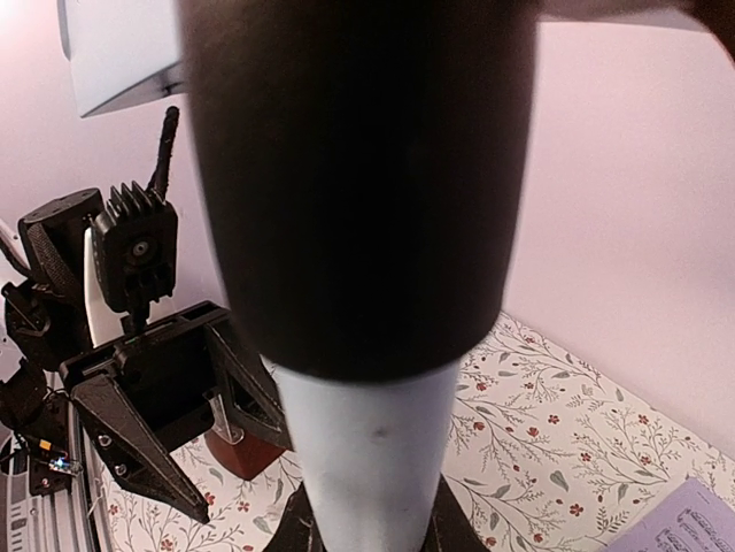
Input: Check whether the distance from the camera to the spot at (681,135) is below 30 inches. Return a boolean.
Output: true
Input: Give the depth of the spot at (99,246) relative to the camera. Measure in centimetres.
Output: 13.0
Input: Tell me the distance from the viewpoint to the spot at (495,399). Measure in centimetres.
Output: 51.4
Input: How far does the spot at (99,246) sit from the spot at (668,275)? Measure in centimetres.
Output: 58.5
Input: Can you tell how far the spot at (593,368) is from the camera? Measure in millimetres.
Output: 547
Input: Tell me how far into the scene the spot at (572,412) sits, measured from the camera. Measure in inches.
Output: 18.7
